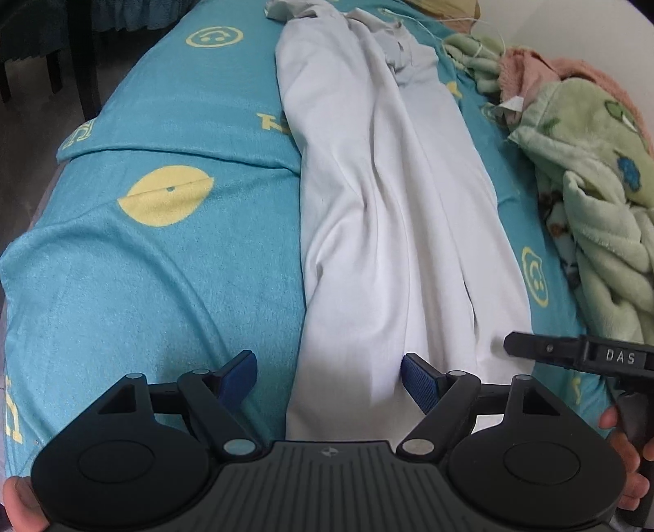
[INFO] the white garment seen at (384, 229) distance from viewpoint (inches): 7.8
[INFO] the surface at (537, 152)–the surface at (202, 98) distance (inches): 18.8
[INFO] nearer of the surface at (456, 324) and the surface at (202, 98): surface at (456, 324)
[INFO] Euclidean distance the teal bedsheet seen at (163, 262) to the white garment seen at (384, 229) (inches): 5.5
